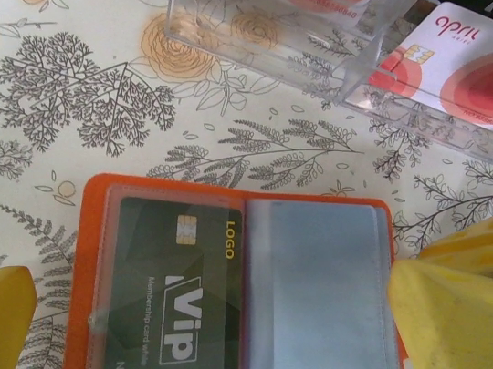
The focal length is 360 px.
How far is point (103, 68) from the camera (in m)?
0.175
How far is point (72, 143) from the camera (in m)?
0.164
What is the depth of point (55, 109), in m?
0.167
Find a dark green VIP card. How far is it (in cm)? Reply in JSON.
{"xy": [175, 301], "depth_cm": 13.2}
